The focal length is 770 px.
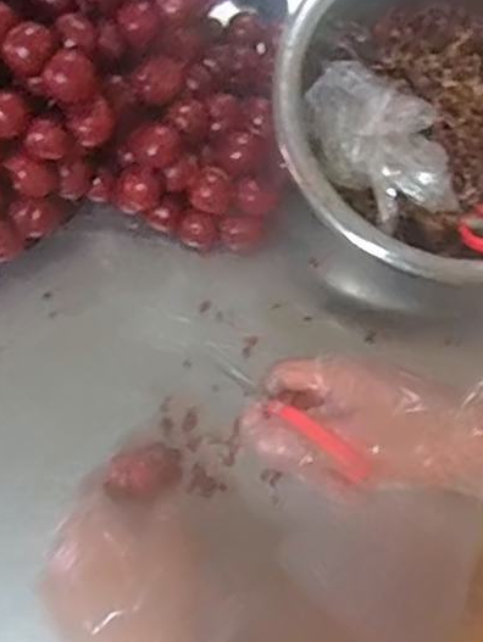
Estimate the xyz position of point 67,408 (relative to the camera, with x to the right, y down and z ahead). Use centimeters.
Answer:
(-14.2, 7.2, 63.6)

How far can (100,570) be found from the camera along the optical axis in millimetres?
487

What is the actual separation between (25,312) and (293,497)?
0.875 feet

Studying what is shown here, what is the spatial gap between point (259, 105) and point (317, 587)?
15.20 inches

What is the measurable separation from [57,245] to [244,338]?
178 millimetres

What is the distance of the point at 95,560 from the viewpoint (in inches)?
19.33

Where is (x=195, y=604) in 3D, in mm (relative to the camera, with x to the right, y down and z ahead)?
(-29, 182, 494)

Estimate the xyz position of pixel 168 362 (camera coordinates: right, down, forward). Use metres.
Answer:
(-0.059, 0.034, 0.633)

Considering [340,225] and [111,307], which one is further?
[111,307]

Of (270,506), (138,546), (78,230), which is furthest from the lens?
(78,230)

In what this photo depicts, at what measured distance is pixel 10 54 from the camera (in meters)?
0.550

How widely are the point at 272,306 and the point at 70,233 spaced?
18.3cm

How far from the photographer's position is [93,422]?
63.4 centimetres

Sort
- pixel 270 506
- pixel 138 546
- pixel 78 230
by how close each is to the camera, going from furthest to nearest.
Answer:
pixel 78 230 > pixel 270 506 > pixel 138 546

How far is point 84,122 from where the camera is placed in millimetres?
573

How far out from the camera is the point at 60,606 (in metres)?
0.485

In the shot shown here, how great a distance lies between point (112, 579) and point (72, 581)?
25mm

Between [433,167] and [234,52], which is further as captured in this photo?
[234,52]

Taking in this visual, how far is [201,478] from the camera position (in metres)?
0.606

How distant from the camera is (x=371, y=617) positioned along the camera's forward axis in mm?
580

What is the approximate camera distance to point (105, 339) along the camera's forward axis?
63.8 centimetres

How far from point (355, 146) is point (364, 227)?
6.2 cm

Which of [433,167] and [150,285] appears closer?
[433,167]
